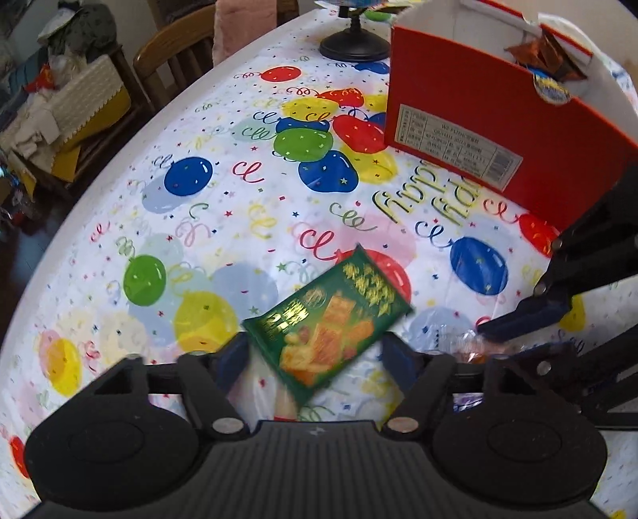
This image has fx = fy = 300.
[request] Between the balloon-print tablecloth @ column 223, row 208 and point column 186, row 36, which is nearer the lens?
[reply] the balloon-print tablecloth @ column 223, row 208
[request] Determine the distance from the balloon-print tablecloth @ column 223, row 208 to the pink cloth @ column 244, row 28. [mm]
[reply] approx. 632 mm
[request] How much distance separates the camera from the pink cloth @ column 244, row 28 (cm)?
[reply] approx. 54.0 cm
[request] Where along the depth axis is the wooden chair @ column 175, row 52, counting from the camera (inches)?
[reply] approx. 19.1 in
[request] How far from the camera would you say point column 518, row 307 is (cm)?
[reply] approx. 13.1 cm
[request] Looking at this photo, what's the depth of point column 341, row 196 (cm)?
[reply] approx. 20.9 cm
